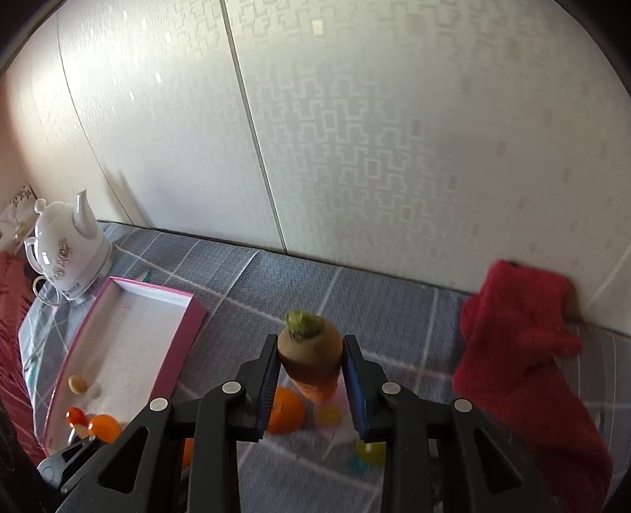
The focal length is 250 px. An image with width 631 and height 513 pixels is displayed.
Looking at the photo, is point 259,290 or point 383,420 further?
point 259,290

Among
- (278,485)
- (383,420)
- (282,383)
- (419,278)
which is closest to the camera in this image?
(383,420)

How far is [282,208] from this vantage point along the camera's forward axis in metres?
0.250

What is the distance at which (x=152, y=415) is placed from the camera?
2.04 inches

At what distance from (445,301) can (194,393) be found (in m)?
0.257

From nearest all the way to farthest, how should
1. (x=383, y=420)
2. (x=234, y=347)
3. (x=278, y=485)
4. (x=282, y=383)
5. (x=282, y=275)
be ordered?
(x=383, y=420), (x=278, y=485), (x=282, y=383), (x=234, y=347), (x=282, y=275)

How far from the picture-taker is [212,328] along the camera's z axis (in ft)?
0.738

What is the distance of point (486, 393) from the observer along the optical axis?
123 mm

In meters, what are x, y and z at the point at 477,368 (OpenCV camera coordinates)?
(0.116, 0.077, 0.131)

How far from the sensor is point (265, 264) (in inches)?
10.89

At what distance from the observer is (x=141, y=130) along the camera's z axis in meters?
0.226

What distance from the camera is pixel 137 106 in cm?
19.6

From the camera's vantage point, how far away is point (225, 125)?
0.639 feet

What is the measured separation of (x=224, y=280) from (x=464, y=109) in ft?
0.923

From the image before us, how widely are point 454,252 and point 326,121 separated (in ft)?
0.521

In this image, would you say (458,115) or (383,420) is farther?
(458,115)

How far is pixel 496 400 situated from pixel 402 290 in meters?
0.141

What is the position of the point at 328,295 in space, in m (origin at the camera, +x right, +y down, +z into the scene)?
(0.013, 0.039, 0.239)

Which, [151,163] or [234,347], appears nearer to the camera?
[234,347]

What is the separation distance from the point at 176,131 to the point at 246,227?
14.9cm

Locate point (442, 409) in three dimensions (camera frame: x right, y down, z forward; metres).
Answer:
(0.044, 0.052, 0.064)

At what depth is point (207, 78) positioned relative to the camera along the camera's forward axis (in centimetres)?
15.9

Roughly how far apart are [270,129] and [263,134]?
0.033 ft
